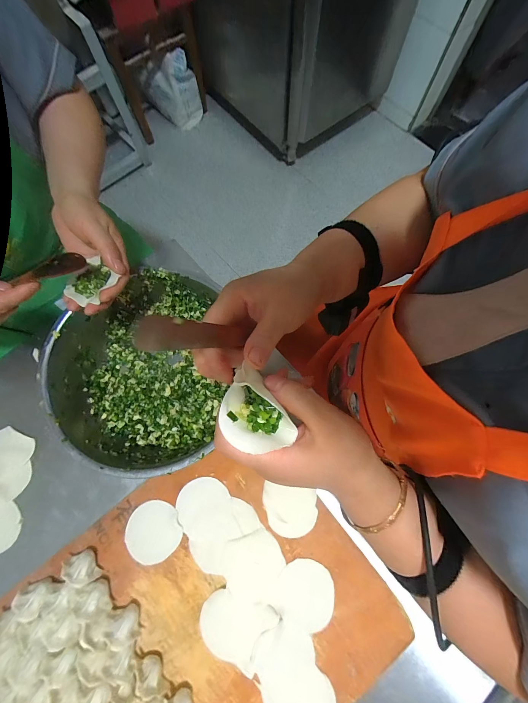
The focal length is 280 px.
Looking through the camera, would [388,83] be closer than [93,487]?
No

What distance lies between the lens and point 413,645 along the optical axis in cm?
34.7

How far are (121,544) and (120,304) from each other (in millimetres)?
346

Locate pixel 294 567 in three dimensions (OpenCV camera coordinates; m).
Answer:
(0.041, 0.288, 0.374)

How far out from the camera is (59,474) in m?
0.42

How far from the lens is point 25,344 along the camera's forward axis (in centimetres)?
50.9

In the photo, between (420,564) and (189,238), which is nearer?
(420,564)

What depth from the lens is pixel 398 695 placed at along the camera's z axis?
1.122 feet

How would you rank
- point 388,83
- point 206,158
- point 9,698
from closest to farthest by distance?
point 9,698 → point 388,83 → point 206,158

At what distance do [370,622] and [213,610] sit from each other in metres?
0.20

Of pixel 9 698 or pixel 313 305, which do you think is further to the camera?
pixel 9 698

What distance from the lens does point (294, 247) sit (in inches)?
47.73

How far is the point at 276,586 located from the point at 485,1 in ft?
6.10

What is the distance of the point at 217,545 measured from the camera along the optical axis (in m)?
0.38

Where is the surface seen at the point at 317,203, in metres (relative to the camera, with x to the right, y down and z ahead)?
(0.248, -0.680, 1.295)

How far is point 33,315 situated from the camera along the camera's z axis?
50.3cm

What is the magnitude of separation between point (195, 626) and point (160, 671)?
5.5 centimetres

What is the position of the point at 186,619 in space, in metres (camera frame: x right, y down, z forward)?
(-0.100, 0.344, 0.361)

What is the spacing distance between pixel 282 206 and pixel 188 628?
139.6 centimetres

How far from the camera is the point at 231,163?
1467 mm

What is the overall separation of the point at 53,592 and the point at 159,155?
164.0 cm

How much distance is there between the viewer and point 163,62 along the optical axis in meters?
1.19

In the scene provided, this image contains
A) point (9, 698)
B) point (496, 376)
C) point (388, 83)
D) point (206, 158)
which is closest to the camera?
point (496, 376)
